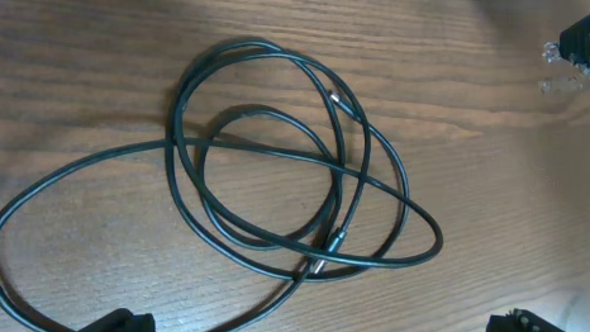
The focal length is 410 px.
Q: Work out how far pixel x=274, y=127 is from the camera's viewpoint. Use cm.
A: 29 centimeters, roughly.
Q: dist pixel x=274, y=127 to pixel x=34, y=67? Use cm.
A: I'd say 14 centimeters.
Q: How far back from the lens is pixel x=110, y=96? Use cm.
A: Its depth is about 25 centimeters.
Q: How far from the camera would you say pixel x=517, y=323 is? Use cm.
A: Maybe 9 centimeters.
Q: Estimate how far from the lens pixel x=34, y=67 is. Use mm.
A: Somewhere near 235 millimeters.
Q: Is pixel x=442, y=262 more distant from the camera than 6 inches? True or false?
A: True.
